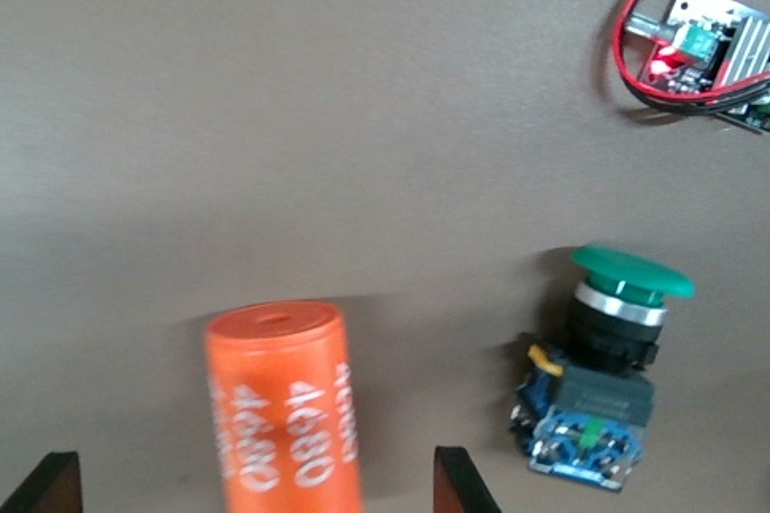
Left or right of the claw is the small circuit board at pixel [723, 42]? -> Right.
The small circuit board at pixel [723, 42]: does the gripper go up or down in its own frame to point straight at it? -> Up.
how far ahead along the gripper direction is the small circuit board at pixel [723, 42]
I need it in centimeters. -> Roughly 4.9 centimeters.
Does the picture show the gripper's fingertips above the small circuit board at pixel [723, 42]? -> No.
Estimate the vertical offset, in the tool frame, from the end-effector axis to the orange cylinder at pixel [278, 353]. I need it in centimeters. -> Up: 2.4 centimeters.
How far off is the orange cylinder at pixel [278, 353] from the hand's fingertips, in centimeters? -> Roughly 3.3 centimeters.
